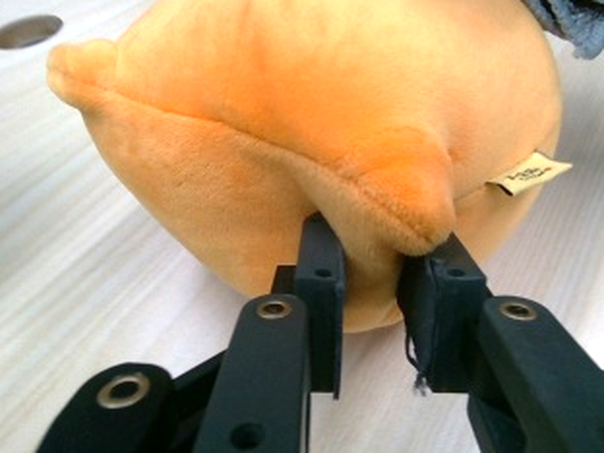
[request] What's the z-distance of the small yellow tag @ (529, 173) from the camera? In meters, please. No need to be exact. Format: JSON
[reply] {"answer_m": 0.11}
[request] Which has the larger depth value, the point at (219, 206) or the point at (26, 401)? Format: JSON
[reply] {"answer": "point at (26, 401)"}
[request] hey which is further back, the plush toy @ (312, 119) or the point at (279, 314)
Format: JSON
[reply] {"answer": "plush toy @ (312, 119)"}
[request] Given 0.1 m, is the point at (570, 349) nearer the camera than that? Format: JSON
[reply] {"answer": true}
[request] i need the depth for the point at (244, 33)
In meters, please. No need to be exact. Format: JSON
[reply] {"answer_m": 0.10}
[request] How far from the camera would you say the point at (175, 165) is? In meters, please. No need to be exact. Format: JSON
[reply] {"answer_m": 0.10}
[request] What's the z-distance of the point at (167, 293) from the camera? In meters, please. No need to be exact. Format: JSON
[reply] {"answer_m": 0.17}
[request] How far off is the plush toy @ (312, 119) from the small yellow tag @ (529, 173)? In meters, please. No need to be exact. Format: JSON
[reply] {"answer_m": 0.06}
